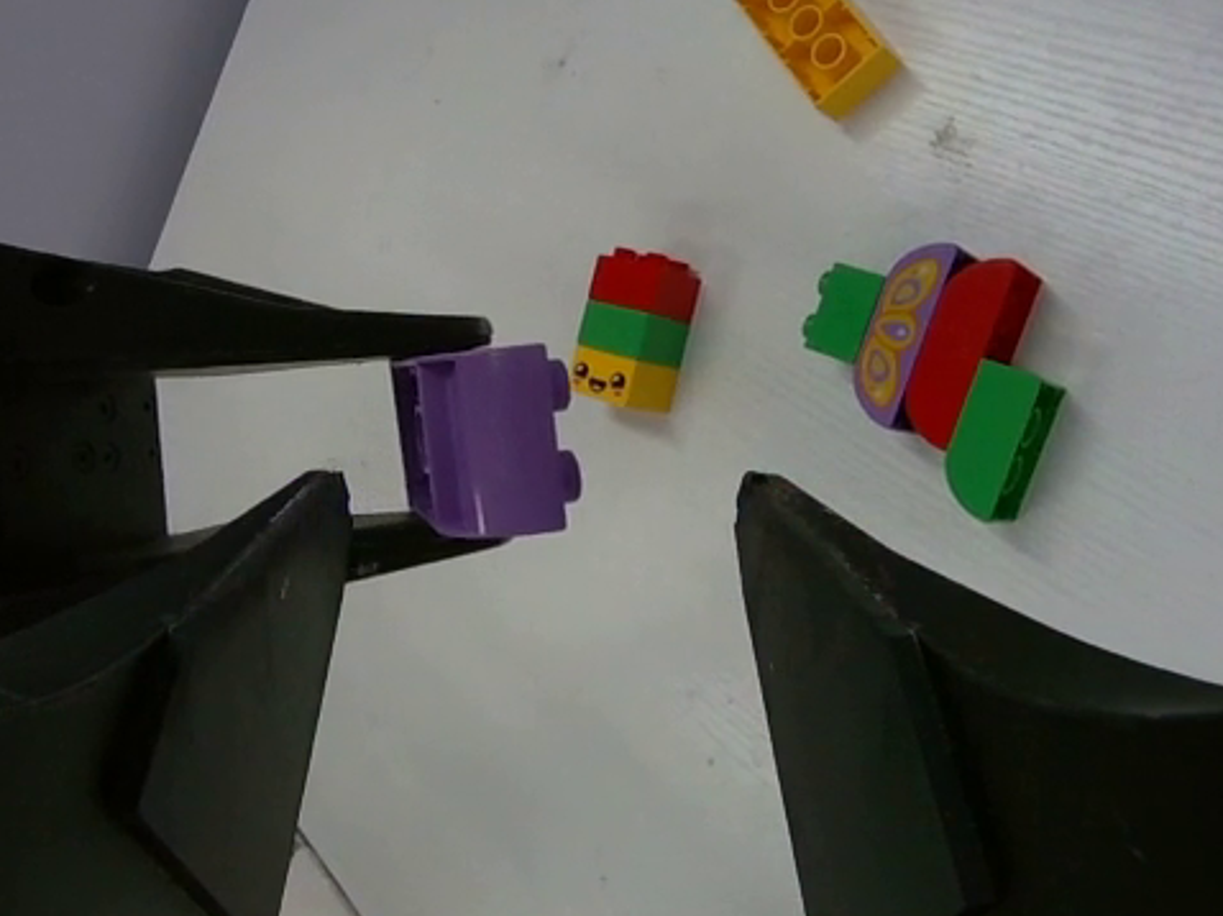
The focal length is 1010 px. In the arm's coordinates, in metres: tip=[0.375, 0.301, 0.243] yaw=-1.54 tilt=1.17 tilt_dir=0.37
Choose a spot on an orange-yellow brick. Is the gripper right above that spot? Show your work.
Orange-yellow brick: at (817, 24)
Spot straight below the gripper: (969, 522)
Offset right in the picture ~ -0.043 m
Offset up in the picture ~ 0.187 m
Picture right, in the arm's axes = (cos(yaw), sin(yaw)) = (cos(-1.54), sin(-1.54)) = (0.031, -1.000)
Picture up, in the arm's axes = (-sin(yaw), cos(yaw)) = (1.000, 0.031)
Move = offset right * picture right + offset up * picture up = -0.043 * (0.031, -1.000) + 0.187 * (1.000, 0.031) = (0.186, 0.049) m
New position = tip + move = (0.375, 0.301) + (0.186, 0.049) = (0.561, 0.350) m
Distance to move = sqrt(0.186**2 + 0.049**2) = 0.192 m
Lined up (within 0.02 m)? 0.192 >= 0.02, so no
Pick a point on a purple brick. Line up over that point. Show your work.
Purple brick: at (489, 441)
Spot straight below the gripper: (969, 522)
Offset right in the picture ~ -0.018 m
Offset up in the picture ~ 0.010 m
Picture right, in the arm's axes = (cos(yaw), sin(yaw)) = (cos(-1.54), sin(-1.54)) = (0.031, -1.000)
Picture up, in the arm's axes = (-sin(yaw), cos(yaw)) = (1.000, 0.031)
Move = offset right * picture right + offset up * picture up = -0.018 * (0.031, -1.000) + 0.010 * (1.000, 0.031) = (0.009, 0.018) m
New position = tip + move = (0.375, 0.301) + (0.009, 0.018) = (0.384, 0.319) m
Distance to move = sqrt(0.009**2 + 0.018**2) = 0.02012 m
Lined up before the move (within 0.02 m)? 0.02012 >= 0.02, so no
